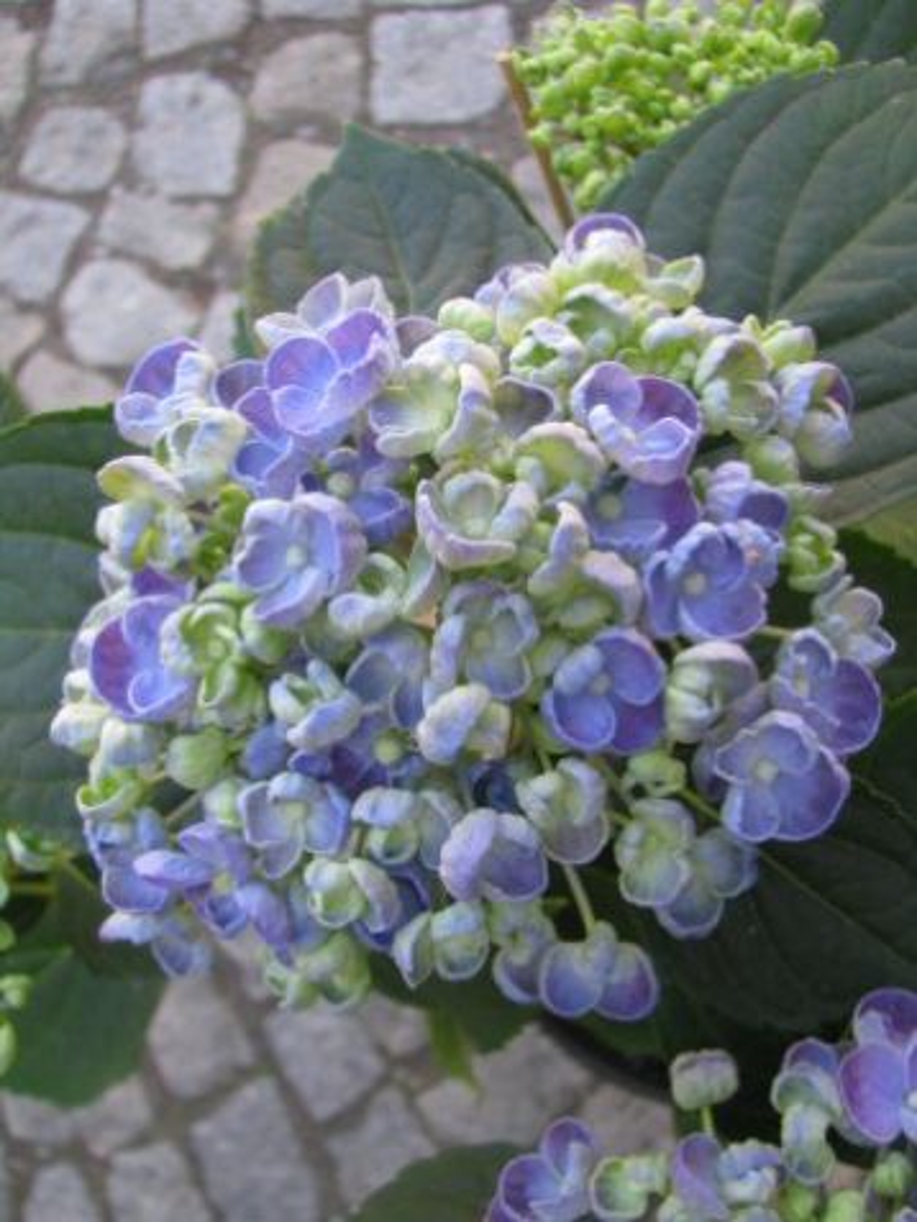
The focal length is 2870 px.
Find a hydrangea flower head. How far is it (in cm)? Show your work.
Location: (470, 636)
Edges: (101, 867), (846, 398)
Span in pixels = √((846 − 101)² + (867 − 398)²) = 880 px
Actual span ≈ 16.5 cm
Depth = focal length × actual span / span in pixels = 2870 × 16.5 / 880 = 53.8 cm
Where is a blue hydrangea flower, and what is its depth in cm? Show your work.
Location: (331, 377)
Edges: (283, 426), (385, 318)
Span in pixels = √((385 − 283)² + (426 − 318)²) = 149 px
Actual span ≈ 2.8 cm
Depth = focal length × actual span / span in pixels = 2870 × 2.8 / 149 = 53.9 cm
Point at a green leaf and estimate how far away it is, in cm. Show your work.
Location: (395, 226)
Edges: (254, 249), (526, 208)
Span in pixels = √((526 − 254)² + (249 − 208)²) = 275 px
Actual span ≈ 6.4 cm
Depth = focal length × actual span / span in pixels = 2870 × 6.4 / 275 = 66.8 cm
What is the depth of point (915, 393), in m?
0.628
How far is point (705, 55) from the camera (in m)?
0.679
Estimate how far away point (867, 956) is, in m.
0.611
